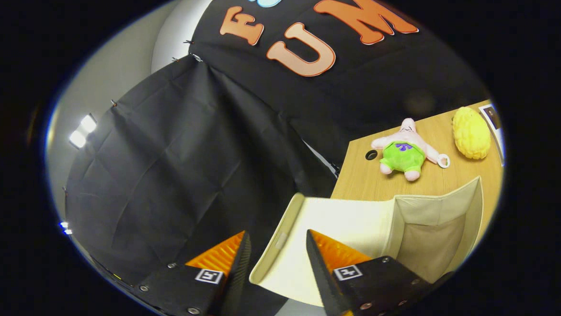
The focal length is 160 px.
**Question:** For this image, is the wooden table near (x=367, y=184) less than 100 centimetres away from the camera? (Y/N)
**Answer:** Y

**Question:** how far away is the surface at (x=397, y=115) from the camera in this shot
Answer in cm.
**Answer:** 60.1 centimetres

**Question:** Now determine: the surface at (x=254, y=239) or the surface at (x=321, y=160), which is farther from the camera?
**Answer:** The surface at (x=321, y=160)

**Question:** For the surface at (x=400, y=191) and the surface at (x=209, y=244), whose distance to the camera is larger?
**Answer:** The surface at (x=209, y=244)

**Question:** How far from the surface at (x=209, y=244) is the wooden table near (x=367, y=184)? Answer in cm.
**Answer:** 80.0 centimetres

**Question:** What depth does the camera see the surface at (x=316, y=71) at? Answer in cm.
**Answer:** 67.2 centimetres

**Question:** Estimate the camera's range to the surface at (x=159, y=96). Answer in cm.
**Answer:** 70.2 centimetres

